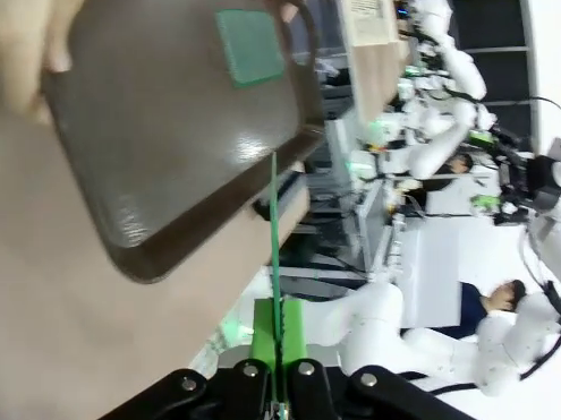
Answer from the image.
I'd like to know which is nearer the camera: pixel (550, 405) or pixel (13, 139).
pixel (13, 139)
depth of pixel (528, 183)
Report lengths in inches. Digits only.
20.9
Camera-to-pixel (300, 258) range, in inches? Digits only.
103.6
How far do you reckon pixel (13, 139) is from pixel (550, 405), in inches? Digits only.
121.6
